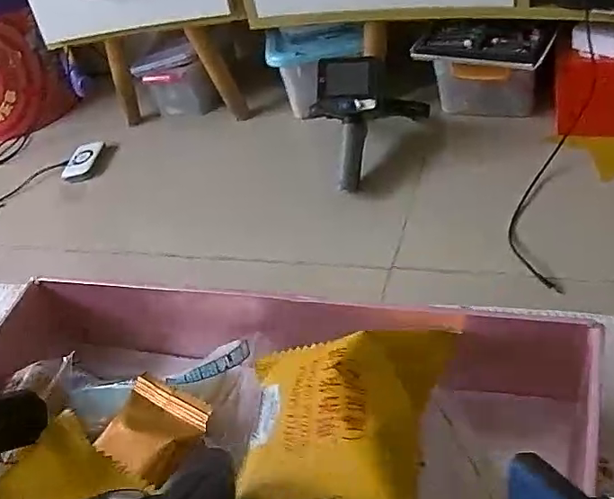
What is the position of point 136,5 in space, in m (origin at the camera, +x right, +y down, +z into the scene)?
(-0.262, -0.368, 0.941)

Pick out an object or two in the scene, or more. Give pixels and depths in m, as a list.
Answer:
- pink box (514,340): 0.221 m
- large yellow packet (334,478): 0.158 m
- small orange packet (156,424): 0.226 m

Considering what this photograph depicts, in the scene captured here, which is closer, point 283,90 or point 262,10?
point 262,10

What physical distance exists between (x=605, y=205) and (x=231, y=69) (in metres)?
0.62

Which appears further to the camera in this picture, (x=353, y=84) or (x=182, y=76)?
(x=182, y=76)

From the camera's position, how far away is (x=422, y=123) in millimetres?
974

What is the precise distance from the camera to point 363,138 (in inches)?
34.38

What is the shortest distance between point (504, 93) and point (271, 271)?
1.384 ft

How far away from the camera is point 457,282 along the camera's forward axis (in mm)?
739

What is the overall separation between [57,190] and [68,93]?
28.1 centimetres

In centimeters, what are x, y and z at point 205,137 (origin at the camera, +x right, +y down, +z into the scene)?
(-16.7, -18.4, 107.8)

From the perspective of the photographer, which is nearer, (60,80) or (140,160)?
(140,160)

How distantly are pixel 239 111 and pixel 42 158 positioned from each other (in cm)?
39.5

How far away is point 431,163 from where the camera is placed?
0.90 metres

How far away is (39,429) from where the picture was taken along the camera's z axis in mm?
207

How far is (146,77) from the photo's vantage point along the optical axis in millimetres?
1094

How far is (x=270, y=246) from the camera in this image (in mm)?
853

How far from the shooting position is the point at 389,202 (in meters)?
0.86
